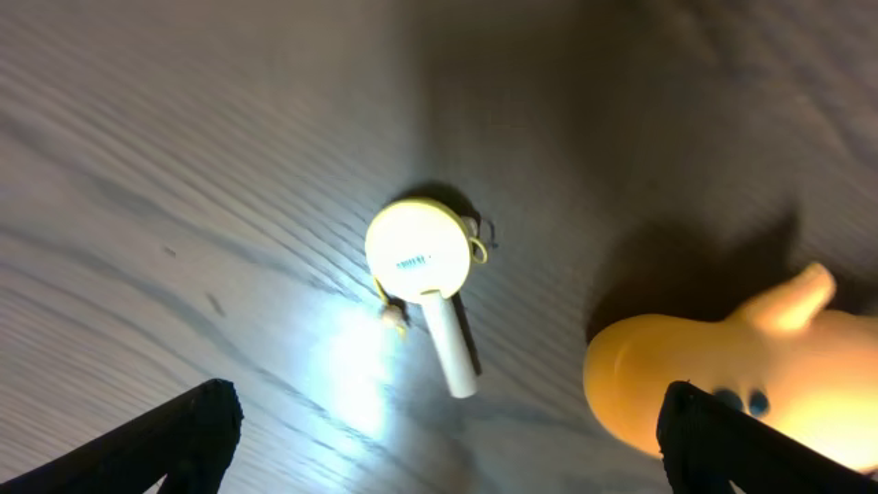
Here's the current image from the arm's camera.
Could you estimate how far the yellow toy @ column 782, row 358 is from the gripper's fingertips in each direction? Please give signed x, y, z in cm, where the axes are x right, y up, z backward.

(12.4, -0.7, -6.5)

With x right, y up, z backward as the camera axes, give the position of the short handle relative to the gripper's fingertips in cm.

(0.0, 0.1, -12.0)

